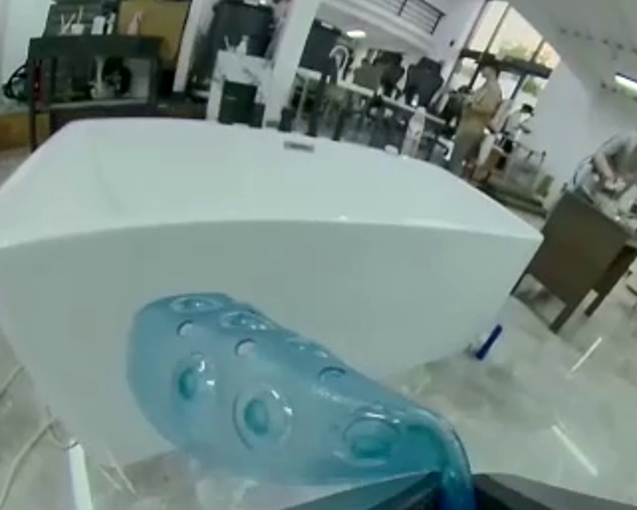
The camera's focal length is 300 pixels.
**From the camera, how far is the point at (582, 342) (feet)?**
around 4.5 feet

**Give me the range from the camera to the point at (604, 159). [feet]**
around 5.4 feet

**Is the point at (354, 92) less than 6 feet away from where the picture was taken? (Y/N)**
N

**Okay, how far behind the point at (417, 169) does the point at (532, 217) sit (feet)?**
around 10.8 feet

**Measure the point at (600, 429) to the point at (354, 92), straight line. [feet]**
around 11.5 feet

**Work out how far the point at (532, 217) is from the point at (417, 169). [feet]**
around 15.4 feet

